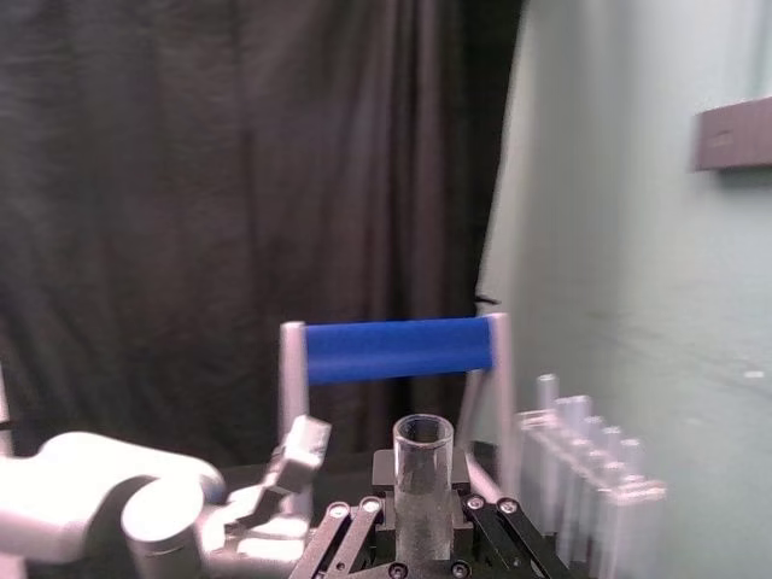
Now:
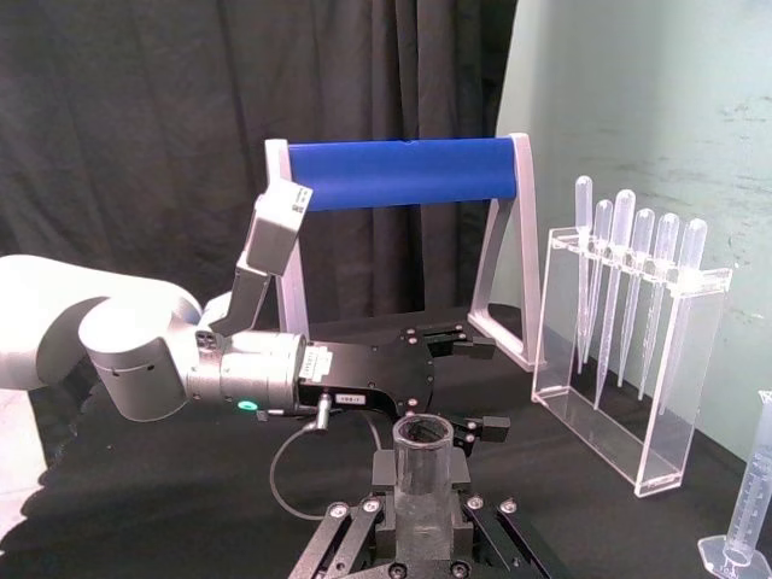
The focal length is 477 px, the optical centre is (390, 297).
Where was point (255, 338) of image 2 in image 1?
[271, 524]
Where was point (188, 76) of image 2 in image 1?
[213, 213]
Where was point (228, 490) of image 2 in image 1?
out of view
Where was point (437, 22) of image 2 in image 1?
[431, 195]
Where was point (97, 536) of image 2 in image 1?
out of view
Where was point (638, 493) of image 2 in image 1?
out of view
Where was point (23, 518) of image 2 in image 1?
out of view
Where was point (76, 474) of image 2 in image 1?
out of view
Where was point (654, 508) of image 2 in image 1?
out of view
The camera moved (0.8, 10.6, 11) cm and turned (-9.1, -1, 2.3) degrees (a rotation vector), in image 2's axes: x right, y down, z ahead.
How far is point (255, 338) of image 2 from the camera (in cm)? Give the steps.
In image 1: (271, 524)
Lens distortion: small
Without the rotation = (271, 524) rotated by (9.1, 1, -2.3) degrees = (294, 440)
Shift in y = 440 - 338 = 102 px
Pixels from centre = 440 - 297 = 143 px
Depth = (focal length × move down - pixels from centre × move ahead) / shift = (477 × 10.6 - 143 × 11) / 102 = (5056.2 - 1573) / 102 = 3483.2 / 102 = 34.1 cm
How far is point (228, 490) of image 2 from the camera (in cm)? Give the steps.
In image 1: out of view, so can't triangulate
Estimated depth ≈ 40.9 cm
